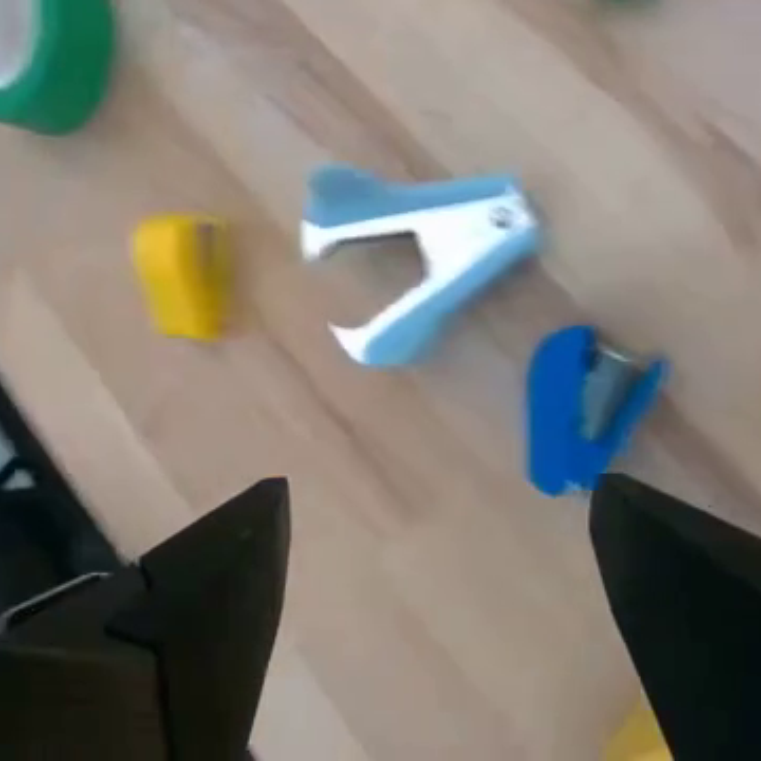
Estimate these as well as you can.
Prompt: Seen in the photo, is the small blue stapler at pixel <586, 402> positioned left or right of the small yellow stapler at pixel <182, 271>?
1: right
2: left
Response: 1

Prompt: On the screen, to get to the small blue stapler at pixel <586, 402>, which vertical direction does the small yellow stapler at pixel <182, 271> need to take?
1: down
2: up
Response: 1

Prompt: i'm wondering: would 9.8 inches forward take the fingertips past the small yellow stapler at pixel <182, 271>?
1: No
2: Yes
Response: 2

